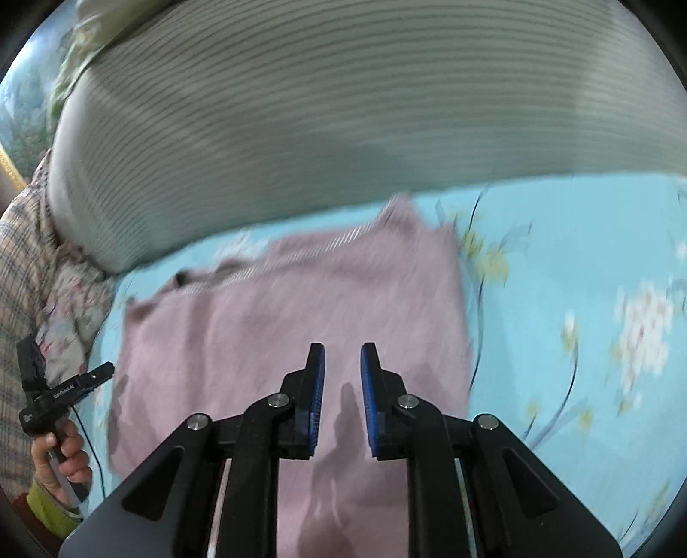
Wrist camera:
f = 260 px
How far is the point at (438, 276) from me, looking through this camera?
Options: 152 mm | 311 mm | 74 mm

152 mm

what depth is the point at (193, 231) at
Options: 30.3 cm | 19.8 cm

30.3 cm

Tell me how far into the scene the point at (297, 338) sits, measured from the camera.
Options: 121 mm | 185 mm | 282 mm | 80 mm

185 mm

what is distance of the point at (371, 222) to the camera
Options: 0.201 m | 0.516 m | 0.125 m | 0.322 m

0.201 m

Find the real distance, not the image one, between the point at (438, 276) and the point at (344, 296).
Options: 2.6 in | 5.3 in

2.6 in

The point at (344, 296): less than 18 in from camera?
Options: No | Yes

Yes

